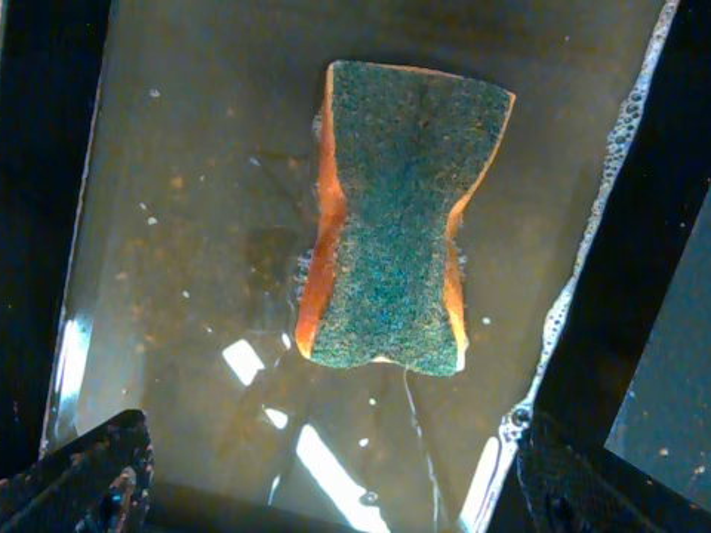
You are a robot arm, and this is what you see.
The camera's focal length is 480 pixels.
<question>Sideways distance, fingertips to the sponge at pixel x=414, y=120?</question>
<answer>right by 0.9 inches</answer>
